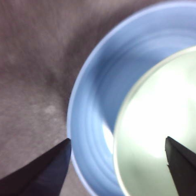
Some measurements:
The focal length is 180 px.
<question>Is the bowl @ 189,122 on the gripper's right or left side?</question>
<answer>Right</answer>
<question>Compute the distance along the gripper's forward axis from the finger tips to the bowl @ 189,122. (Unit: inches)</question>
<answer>2.6 inches</answer>
